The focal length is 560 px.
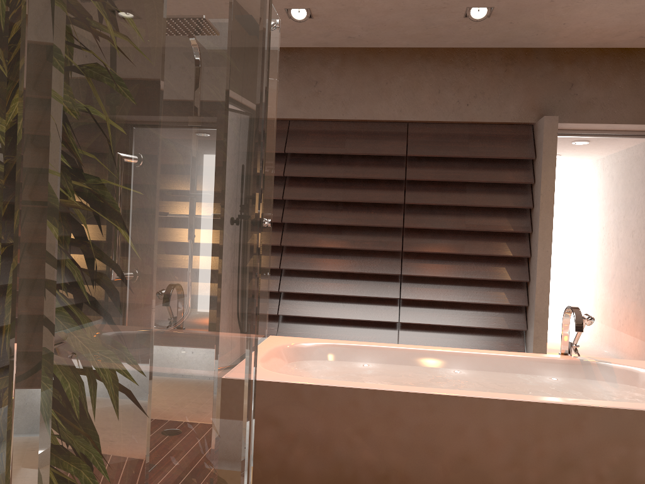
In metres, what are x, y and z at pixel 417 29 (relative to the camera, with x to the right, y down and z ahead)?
(0.66, -1.47, 3.87)

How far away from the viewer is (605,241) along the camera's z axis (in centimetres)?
457

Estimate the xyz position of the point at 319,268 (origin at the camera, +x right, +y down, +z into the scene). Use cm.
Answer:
(-3, 22, 451)

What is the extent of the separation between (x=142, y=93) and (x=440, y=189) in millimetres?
4300

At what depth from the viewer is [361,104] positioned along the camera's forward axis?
453 centimetres

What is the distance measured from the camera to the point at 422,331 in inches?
176

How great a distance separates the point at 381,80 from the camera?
451 centimetres

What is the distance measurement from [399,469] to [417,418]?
8.0 inches

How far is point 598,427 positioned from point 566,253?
2.90 m

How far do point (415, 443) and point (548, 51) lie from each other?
3.50 m

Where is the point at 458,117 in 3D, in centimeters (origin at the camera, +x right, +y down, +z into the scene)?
(108, -99, 444)

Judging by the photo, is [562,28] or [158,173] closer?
[158,173]

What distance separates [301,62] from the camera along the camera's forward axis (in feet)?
15.1

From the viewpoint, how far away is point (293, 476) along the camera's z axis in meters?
2.10

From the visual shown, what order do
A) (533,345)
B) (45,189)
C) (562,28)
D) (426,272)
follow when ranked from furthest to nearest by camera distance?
(426,272) → (533,345) → (562,28) → (45,189)

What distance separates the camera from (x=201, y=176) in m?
0.38

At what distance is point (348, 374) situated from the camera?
2602 mm

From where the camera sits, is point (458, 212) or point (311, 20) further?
point (458, 212)

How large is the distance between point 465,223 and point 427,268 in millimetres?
465

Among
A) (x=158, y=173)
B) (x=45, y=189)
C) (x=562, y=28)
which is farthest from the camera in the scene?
(x=562, y=28)

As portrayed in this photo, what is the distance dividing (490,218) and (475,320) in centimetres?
81

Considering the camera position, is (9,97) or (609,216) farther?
(609,216)

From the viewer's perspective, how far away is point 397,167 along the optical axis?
447 cm
